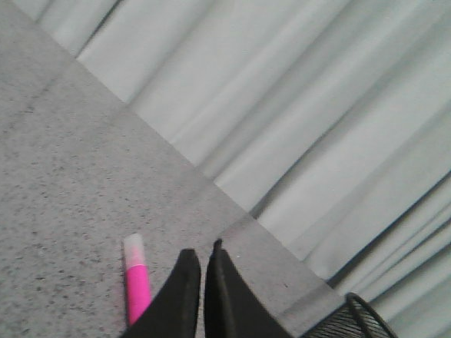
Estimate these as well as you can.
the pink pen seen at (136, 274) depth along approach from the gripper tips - 13.9 cm.
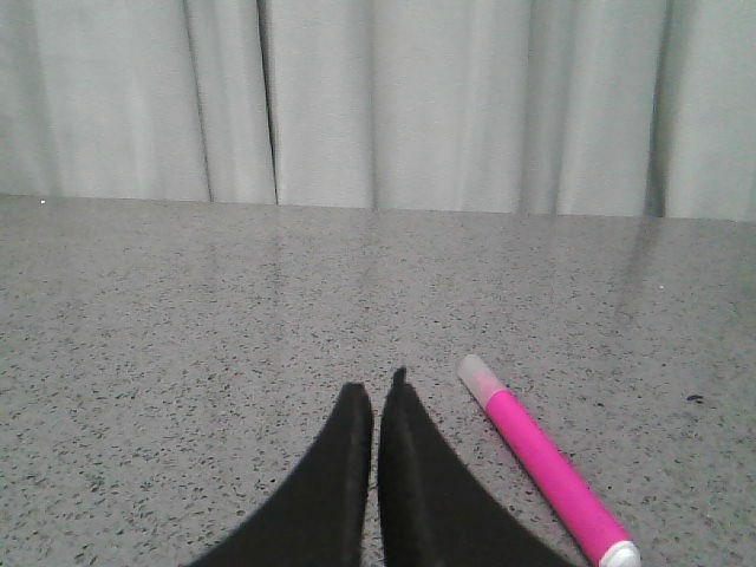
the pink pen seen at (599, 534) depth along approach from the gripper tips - 6.0 cm.
